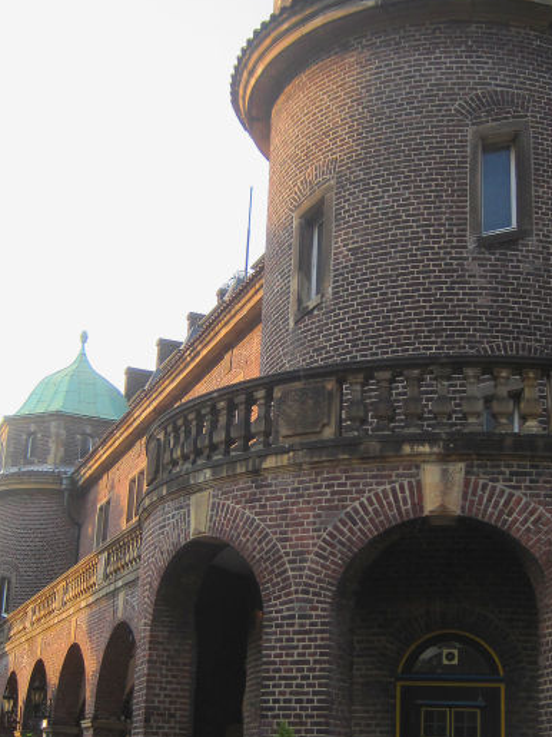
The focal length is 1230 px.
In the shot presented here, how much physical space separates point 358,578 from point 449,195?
5.42 m

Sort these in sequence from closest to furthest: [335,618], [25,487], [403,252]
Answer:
[335,618], [403,252], [25,487]

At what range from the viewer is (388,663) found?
46.2 ft

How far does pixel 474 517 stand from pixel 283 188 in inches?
283

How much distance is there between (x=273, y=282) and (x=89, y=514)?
73.1 ft

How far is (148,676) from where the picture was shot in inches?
592

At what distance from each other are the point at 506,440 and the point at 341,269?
4.45 metres

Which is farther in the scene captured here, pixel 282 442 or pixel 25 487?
pixel 25 487

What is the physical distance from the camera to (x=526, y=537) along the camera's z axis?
12.3 meters

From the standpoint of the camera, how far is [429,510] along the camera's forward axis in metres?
12.5

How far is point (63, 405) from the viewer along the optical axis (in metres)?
44.0

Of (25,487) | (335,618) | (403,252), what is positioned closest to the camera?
(335,618)

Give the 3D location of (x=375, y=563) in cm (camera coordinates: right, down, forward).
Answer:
(118, 231, 1450)

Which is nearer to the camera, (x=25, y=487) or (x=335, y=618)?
(x=335, y=618)

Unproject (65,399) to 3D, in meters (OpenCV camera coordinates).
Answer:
(-7.56, 1.14, 44.33)

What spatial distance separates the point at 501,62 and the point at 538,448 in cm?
626

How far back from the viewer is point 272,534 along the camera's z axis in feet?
43.7

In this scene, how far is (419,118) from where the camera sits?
16324mm

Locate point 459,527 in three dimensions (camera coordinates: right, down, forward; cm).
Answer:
(212, 183, 1404)

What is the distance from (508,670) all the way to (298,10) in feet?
30.7

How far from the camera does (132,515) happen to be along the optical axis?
1231 inches

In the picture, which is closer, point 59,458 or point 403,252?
point 403,252

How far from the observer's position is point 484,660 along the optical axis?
45.7 feet
